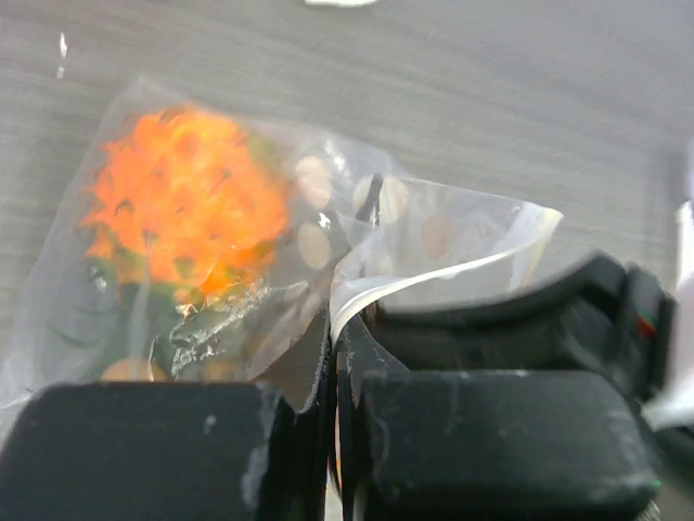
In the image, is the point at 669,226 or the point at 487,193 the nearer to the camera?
the point at 487,193

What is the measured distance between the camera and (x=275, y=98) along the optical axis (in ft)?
1.051

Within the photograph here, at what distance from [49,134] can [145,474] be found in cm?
29.6

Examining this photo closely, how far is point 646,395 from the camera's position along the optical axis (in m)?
0.116

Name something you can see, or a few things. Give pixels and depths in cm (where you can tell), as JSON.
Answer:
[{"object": "orange spiky fruit", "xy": [184, 206], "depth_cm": 25.6}, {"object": "white zip strip", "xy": [434, 277]}]

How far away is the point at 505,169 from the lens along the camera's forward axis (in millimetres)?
419

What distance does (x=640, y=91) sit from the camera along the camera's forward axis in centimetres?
53.1

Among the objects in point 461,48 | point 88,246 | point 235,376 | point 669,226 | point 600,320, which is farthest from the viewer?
point 669,226

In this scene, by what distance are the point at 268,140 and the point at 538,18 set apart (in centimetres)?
34.8

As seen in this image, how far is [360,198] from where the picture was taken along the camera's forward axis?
0.346 m

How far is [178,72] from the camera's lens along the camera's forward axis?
291 mm

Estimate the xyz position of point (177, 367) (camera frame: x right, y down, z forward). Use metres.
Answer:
(-0.108, 0.066, 0.269)

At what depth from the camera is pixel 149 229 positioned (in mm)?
251

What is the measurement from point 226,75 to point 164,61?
0.136 feet

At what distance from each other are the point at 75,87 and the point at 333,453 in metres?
0.283

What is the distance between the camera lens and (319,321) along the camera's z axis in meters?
0.132

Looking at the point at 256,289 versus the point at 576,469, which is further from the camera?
the point at 256,289

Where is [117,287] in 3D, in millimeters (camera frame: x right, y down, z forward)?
(-140, 15, 256)
